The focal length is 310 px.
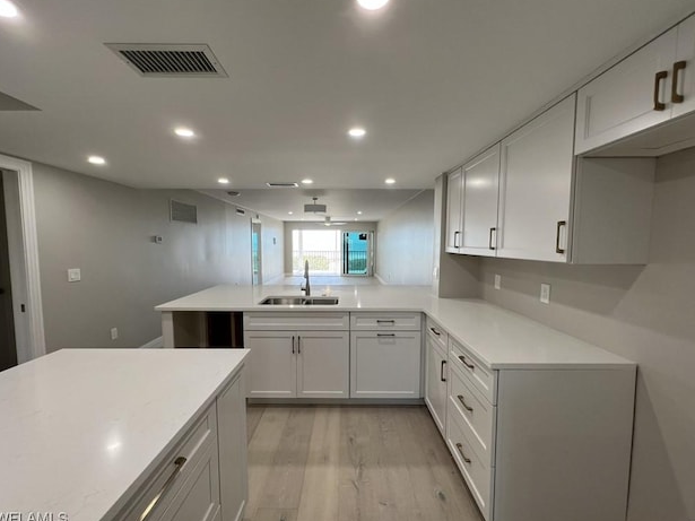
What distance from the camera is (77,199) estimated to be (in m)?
3.23

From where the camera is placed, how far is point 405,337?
2.82 metres

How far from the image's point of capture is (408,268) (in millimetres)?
6203

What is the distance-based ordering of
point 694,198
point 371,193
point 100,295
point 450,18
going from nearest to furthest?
1. point 450,18
2. point 694,198
3. point 100,295
4. point 371,193

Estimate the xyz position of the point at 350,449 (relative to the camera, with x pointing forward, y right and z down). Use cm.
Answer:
(231, 3, 140)

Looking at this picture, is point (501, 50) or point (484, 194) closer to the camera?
point (501, 50)

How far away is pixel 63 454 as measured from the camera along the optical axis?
2.68 ft

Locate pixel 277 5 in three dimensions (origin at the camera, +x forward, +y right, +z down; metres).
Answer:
(0.97, -0.22, -0.79)

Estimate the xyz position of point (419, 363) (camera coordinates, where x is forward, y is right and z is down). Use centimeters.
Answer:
(283, 65, 93)

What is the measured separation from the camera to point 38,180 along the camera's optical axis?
2840 millimetres

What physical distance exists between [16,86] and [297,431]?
270cm

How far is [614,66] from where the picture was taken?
1250 millimetres

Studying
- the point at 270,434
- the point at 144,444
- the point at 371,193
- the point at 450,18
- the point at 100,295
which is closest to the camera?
the point at 144,444

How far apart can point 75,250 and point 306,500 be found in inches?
130

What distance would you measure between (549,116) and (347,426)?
8.37 feet

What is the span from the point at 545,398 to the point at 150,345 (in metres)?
4.57

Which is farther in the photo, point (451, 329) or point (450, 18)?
point (451, 329)

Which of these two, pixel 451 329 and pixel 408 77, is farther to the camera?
pixel 451 329

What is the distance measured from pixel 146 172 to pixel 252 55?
8.41ft

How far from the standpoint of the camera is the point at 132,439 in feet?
2.93

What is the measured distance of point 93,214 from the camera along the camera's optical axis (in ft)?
11.2

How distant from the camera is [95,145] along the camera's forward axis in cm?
230

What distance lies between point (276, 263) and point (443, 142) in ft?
33.2
